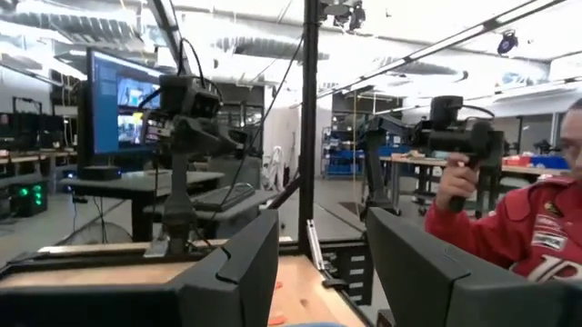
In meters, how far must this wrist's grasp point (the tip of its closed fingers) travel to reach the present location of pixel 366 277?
0.920

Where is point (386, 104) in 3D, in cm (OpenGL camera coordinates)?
(185.2, 123.6, -588.5)

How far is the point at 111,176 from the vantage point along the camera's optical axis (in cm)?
127.5

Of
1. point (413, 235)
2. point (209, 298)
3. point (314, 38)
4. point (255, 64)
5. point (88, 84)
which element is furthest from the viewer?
point (255, 64)

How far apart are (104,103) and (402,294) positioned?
137.5cm

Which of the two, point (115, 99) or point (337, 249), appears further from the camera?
point (115, 99)

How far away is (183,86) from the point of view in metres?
0.520

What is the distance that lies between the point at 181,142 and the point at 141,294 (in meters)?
0.449

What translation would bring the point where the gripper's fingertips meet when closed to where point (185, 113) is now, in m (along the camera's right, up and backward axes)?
(-0.200, 0.111, -0.405)

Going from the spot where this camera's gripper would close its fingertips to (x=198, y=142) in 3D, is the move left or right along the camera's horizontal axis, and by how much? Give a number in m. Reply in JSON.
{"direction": "left", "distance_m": 0.156}

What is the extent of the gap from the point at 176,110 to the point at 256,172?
205.2cm

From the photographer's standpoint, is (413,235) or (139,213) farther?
(139,213)

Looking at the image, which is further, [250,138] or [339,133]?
[339,133]

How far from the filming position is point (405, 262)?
0.253 feet

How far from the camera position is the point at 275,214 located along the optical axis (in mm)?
102

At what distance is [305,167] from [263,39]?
4.278 metres

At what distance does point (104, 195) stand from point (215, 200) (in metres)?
0.463

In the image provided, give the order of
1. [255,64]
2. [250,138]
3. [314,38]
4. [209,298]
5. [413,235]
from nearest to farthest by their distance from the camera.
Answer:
[209,298], [413,235], [250,138], [314,38], [255,64]

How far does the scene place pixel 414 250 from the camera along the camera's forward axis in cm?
7.2

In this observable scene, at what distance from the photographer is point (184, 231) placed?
80.7cm

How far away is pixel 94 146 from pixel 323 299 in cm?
106.3

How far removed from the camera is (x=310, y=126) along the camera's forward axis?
84.9 centimetres

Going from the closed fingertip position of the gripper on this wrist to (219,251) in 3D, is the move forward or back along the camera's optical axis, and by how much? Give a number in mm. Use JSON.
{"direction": "back", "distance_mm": 36}

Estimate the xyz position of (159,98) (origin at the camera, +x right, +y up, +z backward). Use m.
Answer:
(-0.252, 0.128, -0.551)

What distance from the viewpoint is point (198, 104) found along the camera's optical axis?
0.516 m

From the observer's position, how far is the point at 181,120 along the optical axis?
1.484ft

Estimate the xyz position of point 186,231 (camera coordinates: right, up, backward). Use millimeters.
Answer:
(-294, -178, -810)
